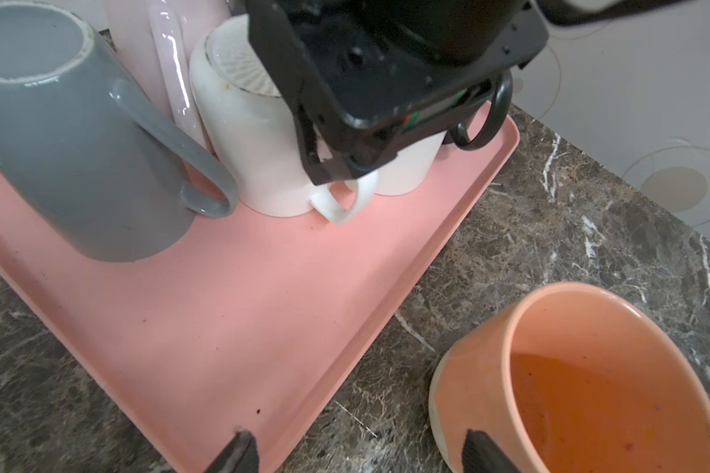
To place the upright orange mug at (593, 403) at the pale pink mug at (135, 32), the robot would have to move it horizontally to the left in the image.
Which way the grey mug at (64, 153) moves to reach the upright orange mug at (593, 403), left or right in the image: right.
For the pale pink mug at (135, 32) to end up where the pink tray at (208, 307) is, the camera-frame move is 3.3 cm right, 14.8 cm down and 1.7 cm forward.
